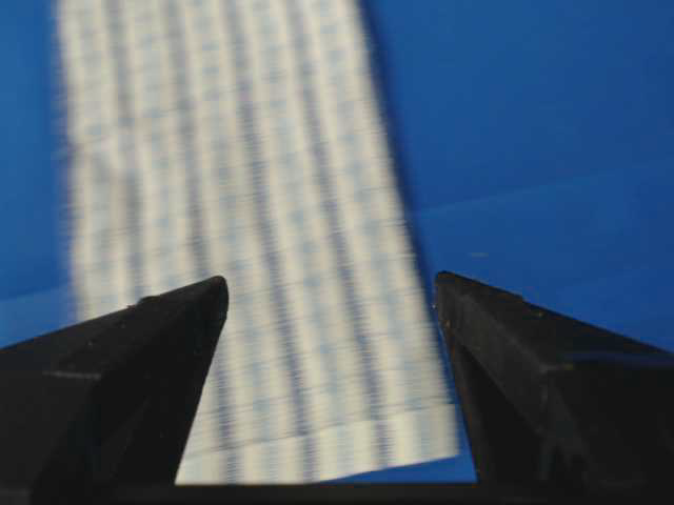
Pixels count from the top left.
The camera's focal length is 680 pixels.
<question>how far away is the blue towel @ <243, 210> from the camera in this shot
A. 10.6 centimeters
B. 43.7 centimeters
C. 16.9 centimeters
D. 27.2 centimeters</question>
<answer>D</answer>
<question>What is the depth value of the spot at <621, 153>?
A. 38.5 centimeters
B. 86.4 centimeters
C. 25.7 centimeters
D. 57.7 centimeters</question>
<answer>C</answer>
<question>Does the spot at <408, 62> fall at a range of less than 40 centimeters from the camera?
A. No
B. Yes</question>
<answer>B</answer>
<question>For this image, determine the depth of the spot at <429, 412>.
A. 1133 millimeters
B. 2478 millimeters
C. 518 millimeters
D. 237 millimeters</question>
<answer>D</answer>
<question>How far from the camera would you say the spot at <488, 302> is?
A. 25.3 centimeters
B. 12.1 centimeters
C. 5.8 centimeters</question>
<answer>B</answer>
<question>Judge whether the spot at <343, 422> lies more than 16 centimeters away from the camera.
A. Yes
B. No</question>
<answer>A</answer>
